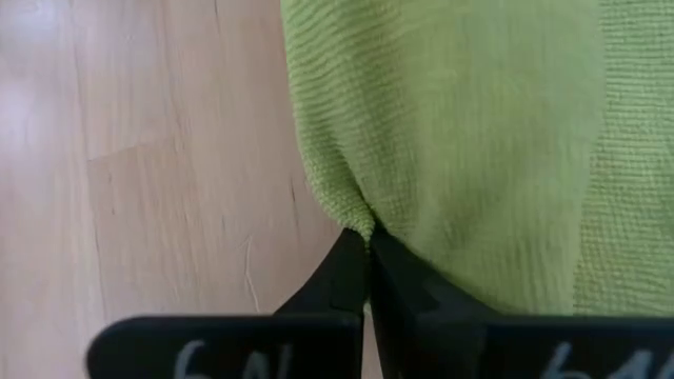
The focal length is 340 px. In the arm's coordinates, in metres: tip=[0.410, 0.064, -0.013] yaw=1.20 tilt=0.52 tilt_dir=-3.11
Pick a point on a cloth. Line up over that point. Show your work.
Cloth: pixel (492, 174)
Where the gripper would land: (370, 248)
Offset right in the image ≈ 0.035 m
Offset up in the image ≈ 0.021 m
Image right, in the arm's axes = (cos(yaw), sin(yaw)) = (cos(1.20), sin(1.20)) = (0.362, 0.932)
Image up, in the arm's axes = (-sin(yaw), cos(yaw)) = (-0.932, 0.362)
Move = offset right × image right + offset up × image up = 0.035 × (0.362, 0.932) + 0.021 × (-0.932, 0.362) = (-0.007, 0.040) m
New position = tip + move = (0.410, 0.064) + (-0.007, 0.040) = (0.403, 0.104) m
Distance to move = √((-0.007)² + 0.040²) = 0.041 m
Lined up already (within 0.02 m)? 0.041 ≥ 0.02, so no
